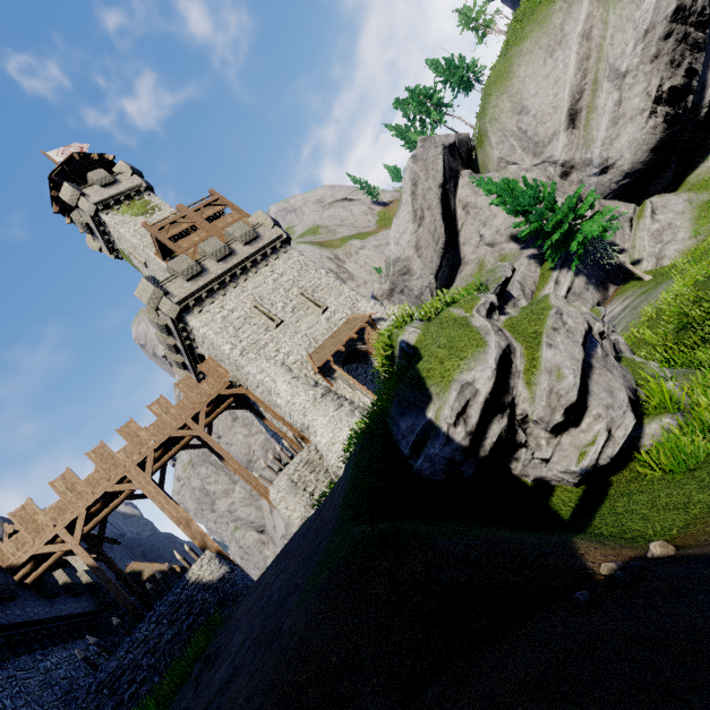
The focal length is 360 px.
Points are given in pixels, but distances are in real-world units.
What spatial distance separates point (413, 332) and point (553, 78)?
3302 cm

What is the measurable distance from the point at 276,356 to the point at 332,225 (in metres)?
48.9

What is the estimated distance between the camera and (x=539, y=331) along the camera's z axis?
25.4 feet

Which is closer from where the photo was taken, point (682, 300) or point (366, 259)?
point (682, 300)

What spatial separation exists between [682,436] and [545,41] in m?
38.7

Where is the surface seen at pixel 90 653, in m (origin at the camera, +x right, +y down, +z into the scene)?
(-14.50, 16.33, 19.75)

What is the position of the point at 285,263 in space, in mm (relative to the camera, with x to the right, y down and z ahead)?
(-5197, -6858, 26982)

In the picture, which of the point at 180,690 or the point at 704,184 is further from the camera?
the point at 704,184

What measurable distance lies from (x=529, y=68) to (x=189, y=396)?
3905cm

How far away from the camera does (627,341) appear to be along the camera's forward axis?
1785 cm

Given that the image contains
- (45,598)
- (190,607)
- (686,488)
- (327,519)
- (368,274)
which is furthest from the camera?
(368,274)

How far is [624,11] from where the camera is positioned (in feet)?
86.7

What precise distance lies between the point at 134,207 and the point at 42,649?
30865 mm

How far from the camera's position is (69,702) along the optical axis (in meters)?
15.5

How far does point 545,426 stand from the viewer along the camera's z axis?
7.03 meters

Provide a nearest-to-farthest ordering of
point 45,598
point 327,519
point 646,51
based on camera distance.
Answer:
point 327,519 → point 45,598 → point 646,51

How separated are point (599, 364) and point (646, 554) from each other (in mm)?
4179

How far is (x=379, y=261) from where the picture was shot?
52905 mm

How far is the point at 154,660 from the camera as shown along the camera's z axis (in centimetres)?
1613

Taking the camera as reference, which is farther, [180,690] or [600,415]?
[180,690]

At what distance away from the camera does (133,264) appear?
33705 mm

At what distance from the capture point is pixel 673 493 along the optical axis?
19.6 ft

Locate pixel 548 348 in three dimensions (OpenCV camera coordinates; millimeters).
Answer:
(3872, -138, 7301)
